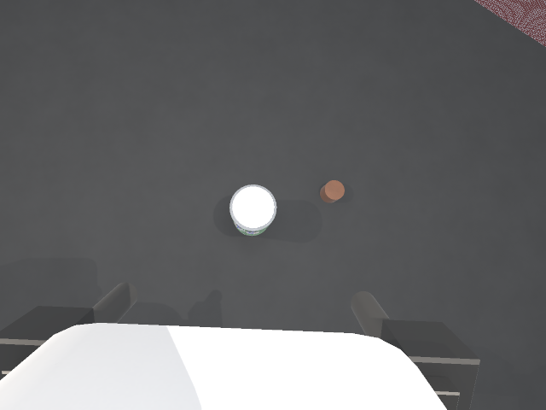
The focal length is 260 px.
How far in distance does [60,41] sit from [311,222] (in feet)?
2.02

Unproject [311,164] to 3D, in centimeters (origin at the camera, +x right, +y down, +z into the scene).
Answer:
(7.6, -7.8, 51.5)

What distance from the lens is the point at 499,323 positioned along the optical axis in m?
0.50

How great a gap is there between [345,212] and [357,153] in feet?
0.40

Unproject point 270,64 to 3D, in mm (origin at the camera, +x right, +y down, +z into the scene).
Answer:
(-4, -289, 545)

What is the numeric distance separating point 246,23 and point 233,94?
0.17 metres

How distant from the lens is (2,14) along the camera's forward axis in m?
0.51

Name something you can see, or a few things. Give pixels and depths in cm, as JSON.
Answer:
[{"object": "cylinder", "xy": [332, 191], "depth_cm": 47.6}, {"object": "can", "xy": [252, 209], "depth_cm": 36.6}]

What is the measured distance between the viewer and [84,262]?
0.44 m

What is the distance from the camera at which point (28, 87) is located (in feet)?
1.60

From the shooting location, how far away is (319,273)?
0.48 meters

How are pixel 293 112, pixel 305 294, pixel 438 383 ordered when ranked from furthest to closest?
pixel 293 112 > pixel 305 294 > pixel 438 383

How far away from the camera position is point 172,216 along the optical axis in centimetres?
47.3

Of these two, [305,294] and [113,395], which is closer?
[113,395]

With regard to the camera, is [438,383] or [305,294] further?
[305,294]

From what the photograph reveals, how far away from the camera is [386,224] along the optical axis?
0.51 m

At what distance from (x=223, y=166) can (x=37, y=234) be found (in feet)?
1.14

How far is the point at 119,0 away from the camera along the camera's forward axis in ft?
1.77
